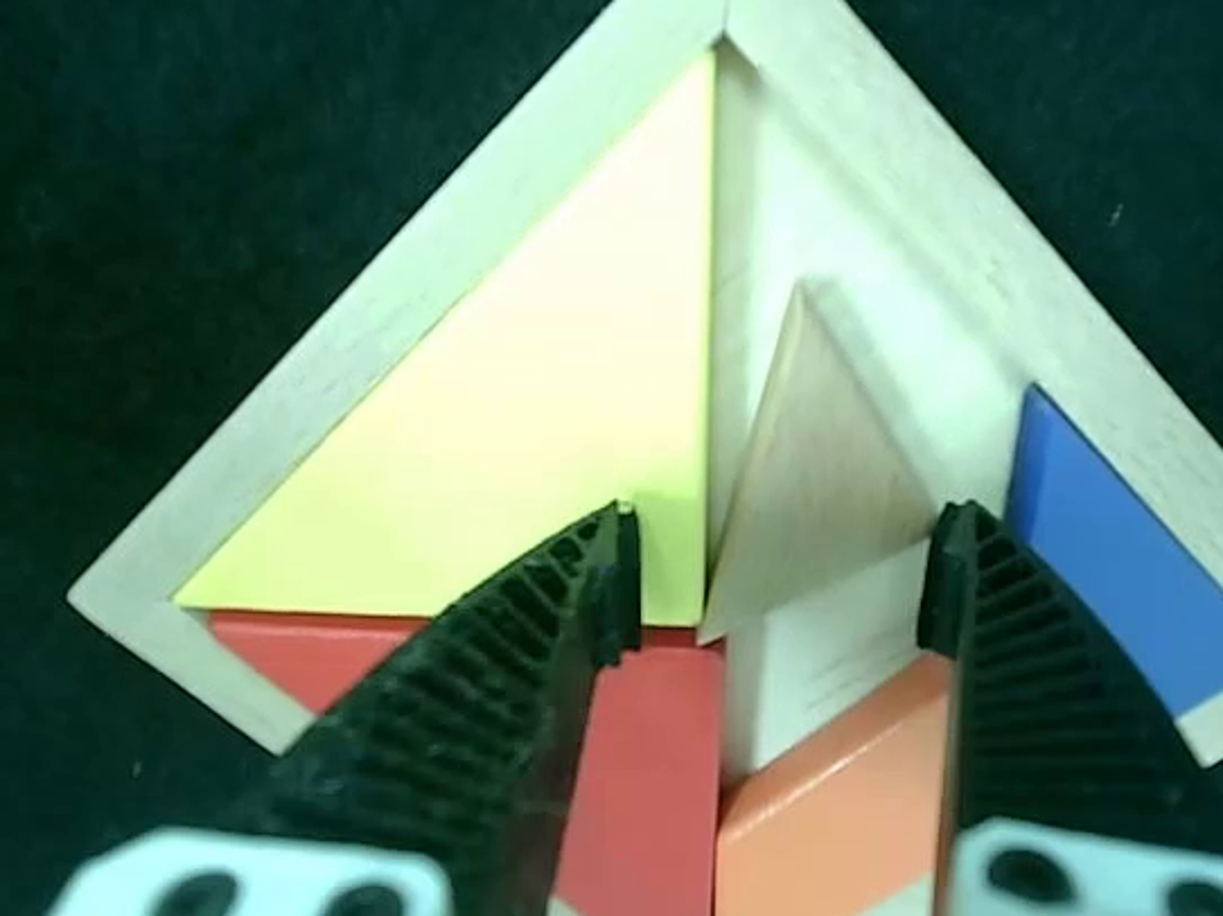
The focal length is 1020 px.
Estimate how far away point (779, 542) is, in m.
0.14
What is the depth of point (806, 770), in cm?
14.9
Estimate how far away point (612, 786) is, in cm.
14.9
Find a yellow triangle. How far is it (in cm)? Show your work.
Location: (549, 400)
Edges: (438, 323), (703, 582)
Size in pixels = √((703 - 438)² + (582 - 323)²) = 371 px
Actual size ≈ 4.8 cm
Depth = focal length × actual size / size in pixels = 1020 × 4.8 / 371 = 13.2 cm
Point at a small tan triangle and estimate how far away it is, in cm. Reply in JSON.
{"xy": [829, 497], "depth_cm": 13.3}
